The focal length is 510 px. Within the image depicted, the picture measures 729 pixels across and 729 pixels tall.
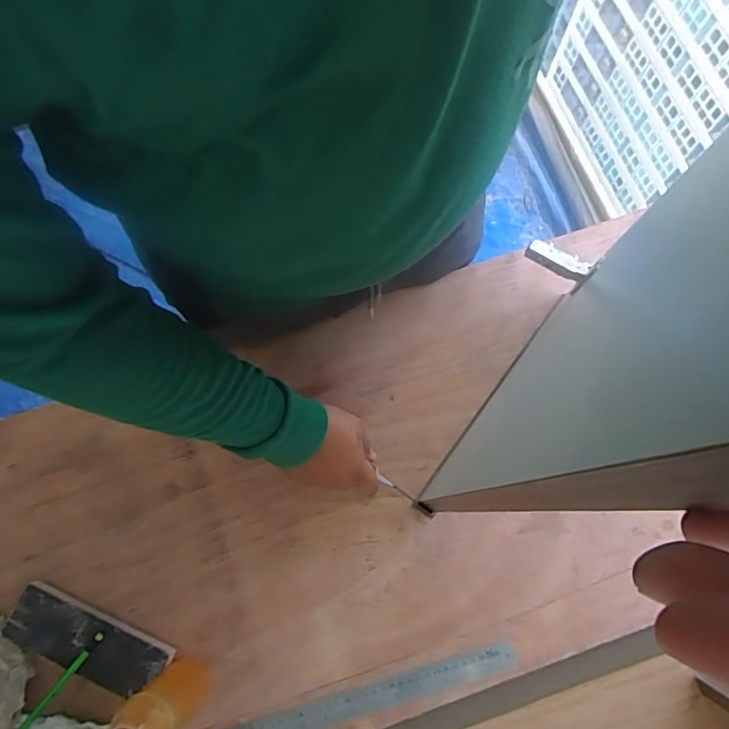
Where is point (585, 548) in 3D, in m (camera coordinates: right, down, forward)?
(0.247, 0.206, 0.572)

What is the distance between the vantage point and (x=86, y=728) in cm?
49.6

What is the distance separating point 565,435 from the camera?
22.16 inches

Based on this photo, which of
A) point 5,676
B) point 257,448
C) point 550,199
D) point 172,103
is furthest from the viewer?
point 550,199

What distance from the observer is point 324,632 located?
0.546 m

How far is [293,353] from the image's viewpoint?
2.132 feet

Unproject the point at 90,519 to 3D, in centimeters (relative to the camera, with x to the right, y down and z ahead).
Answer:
(-31.6, 17.9, 57.1)

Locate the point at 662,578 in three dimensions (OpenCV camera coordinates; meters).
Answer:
(0.061, 0.044, 0.106)

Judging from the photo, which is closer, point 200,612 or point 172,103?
point 172,103

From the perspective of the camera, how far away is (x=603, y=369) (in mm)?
533

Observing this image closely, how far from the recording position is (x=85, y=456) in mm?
586

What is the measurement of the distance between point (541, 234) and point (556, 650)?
3.749 feet

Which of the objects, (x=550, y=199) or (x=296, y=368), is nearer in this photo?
(x=296, y=368)

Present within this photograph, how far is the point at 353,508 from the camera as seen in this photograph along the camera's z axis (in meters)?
0.587

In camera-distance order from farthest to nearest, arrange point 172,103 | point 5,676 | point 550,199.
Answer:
point 550,199
point 5,676
point 172,103

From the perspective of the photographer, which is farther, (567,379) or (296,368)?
(296,368)

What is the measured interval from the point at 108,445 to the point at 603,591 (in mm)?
585

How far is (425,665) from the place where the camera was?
536 mm

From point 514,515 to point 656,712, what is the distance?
0.242 m

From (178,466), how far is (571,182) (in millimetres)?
1287

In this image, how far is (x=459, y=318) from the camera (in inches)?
26.22

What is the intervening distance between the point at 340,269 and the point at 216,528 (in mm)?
380
